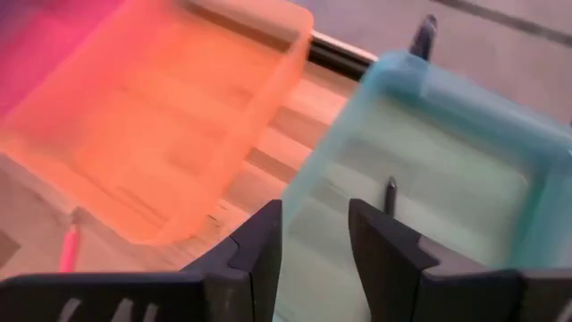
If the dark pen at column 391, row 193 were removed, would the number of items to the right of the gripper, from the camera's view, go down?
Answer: yes
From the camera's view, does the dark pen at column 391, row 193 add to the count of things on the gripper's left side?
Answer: no
